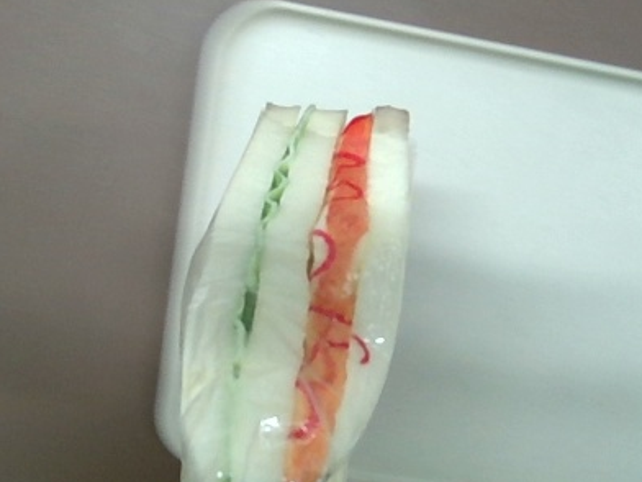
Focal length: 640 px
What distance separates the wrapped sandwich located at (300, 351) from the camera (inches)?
5.5
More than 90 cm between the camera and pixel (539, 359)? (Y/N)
N
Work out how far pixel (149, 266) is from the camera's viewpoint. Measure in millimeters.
365
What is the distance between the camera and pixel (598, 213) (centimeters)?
35.7
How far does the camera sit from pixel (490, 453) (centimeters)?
38.2
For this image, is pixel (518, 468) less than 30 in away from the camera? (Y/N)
Y
